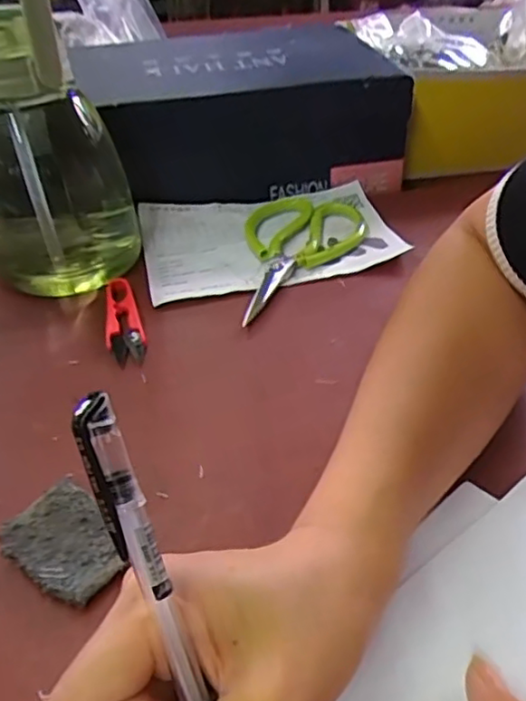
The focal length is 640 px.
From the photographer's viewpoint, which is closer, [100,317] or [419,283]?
[419,283]

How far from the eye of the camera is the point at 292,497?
1.099 ft

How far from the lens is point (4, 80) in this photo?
438 mm

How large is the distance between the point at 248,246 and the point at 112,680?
40.8 cm

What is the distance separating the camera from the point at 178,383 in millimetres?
415

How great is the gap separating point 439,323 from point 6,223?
401mm

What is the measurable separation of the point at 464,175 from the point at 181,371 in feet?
1.357

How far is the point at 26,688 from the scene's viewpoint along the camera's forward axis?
26.0 cm

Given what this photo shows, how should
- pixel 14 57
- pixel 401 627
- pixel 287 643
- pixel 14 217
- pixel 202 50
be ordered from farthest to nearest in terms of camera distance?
pixel 202 50
pixel 14 217
pixel 14 57
pixel 401 627
pixel 287 643

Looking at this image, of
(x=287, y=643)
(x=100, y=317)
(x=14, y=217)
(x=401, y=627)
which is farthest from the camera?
(x=14, y=217)

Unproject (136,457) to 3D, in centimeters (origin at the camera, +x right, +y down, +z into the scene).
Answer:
(-7.2, 6.2, 36.6)

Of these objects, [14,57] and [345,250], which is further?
[345,250]

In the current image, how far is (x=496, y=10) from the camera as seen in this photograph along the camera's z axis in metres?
0.857

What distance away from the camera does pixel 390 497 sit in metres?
0.256

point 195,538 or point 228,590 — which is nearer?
point 228,590

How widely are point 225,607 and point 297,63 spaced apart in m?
0.562

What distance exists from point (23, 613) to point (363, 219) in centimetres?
41.9

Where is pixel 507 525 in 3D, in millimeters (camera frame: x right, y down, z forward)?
(119, 85, 297)

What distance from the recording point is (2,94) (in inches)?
17.36

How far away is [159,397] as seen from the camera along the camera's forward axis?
0.406 m

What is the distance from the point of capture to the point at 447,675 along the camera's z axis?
243 mm

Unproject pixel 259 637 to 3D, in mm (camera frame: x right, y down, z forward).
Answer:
(-1, 93, 199)

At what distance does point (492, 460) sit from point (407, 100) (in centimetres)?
39.6
